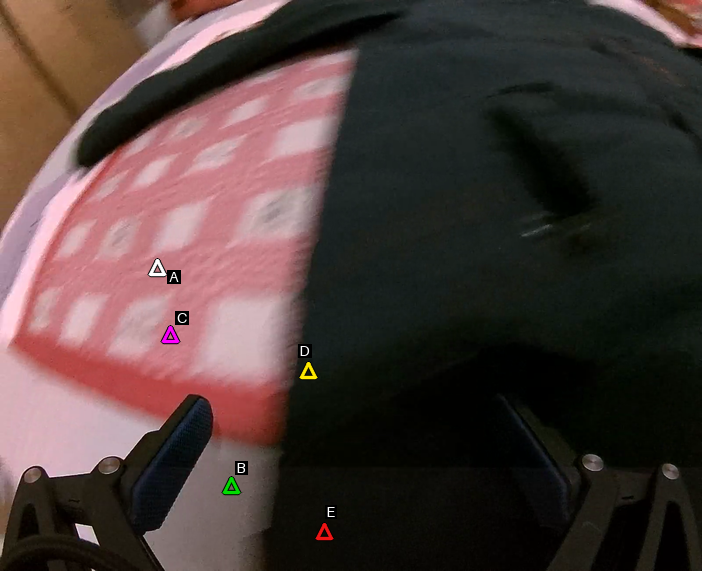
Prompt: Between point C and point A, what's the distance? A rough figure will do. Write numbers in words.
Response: fifty-one millimetres

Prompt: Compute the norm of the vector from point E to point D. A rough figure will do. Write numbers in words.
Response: sixty-seven millimetres

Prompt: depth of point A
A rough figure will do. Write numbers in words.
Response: one hundred fifty-three millimetres

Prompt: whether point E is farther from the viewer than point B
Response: no

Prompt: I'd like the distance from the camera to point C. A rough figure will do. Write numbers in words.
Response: one hundred thirty-two millimetres

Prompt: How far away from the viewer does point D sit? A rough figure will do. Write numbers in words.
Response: one hundred nine millimetres

